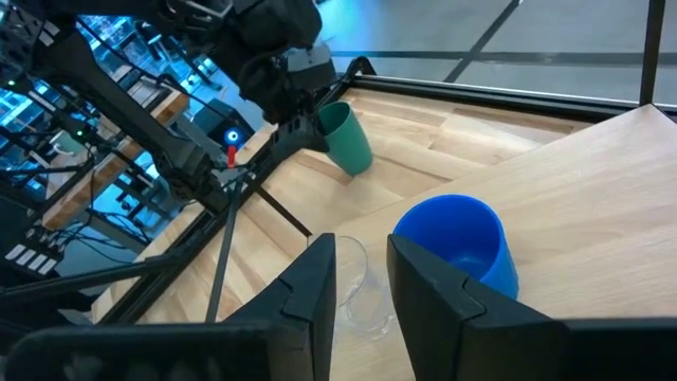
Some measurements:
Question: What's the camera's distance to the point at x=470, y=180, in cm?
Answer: 39.2

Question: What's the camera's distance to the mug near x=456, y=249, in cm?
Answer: 31.3

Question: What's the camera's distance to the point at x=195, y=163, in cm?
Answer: 59.9

